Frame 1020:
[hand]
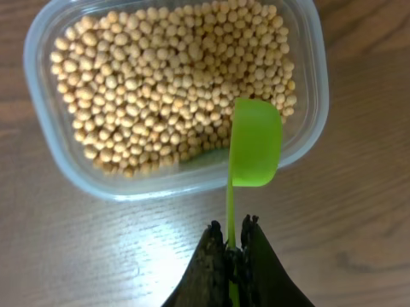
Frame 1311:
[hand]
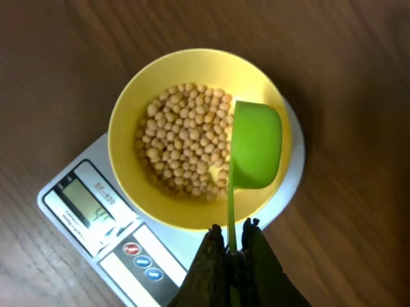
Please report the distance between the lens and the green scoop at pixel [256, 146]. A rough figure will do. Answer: 5 inches
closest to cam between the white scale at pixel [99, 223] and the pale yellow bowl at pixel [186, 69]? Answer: the pale yellow bowl
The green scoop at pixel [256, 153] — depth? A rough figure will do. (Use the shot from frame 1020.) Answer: 5 inches
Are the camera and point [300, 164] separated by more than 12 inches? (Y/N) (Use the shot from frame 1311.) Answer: N
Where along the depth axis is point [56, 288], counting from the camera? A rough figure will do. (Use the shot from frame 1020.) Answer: 10 inches
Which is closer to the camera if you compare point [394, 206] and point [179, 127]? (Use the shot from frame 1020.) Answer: point [179, 127]
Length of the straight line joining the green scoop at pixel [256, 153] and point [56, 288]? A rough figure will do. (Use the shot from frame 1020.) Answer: 9 inches
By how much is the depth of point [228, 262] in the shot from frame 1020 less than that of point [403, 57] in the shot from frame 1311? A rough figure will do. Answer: 8 inches
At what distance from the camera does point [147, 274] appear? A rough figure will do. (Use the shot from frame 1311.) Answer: 9 inches
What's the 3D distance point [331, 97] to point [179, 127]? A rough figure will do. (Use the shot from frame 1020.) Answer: 6 inches
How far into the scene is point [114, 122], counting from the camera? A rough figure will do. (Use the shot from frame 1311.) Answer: 7 inches
